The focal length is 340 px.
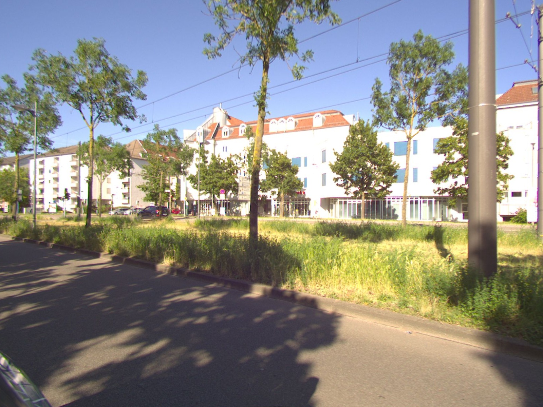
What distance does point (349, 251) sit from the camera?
20.1 ft

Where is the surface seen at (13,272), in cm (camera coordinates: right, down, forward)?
(-591, 155, 795)

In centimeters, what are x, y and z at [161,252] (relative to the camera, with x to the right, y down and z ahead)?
(-271, 117, 845)

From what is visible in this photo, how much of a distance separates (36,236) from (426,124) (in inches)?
671

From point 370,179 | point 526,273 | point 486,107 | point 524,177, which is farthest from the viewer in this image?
point 524,177

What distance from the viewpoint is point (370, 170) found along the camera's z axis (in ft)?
104

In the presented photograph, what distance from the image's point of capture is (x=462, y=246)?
11127 millimetres

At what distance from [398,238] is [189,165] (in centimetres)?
1954

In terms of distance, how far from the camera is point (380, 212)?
141 ft

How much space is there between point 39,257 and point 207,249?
6.29 meters

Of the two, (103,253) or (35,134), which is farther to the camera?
(35,134)

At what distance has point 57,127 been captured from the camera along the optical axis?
64.9 ft

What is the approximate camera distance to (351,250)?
5.97 meters

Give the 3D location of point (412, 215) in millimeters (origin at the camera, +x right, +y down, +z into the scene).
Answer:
(17281, 1492, 41049)

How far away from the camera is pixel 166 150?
28161mm

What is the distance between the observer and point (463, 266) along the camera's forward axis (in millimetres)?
7374

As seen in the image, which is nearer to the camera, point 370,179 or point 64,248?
point 64,248

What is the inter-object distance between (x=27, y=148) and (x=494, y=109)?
22612 millimetres

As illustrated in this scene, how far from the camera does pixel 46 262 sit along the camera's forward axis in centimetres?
958

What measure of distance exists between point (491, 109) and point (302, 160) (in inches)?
1991

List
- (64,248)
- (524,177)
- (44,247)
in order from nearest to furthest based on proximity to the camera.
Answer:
1. (64,248)
2. (44,247)
3. (524,177)

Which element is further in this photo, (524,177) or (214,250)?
(524,177)

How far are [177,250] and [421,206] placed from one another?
126 feet
